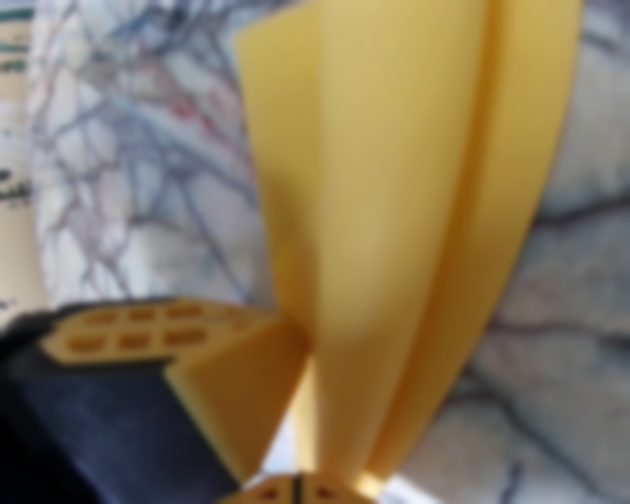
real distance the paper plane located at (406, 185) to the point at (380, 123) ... 13 mm
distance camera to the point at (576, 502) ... 56 mm
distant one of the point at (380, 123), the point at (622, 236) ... the point at (380, 123)
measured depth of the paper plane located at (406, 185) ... 68 mm
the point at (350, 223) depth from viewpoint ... 79 mm
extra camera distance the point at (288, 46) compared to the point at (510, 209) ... 23 mm
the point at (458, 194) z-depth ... 65 mm
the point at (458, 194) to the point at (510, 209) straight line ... 10 mm
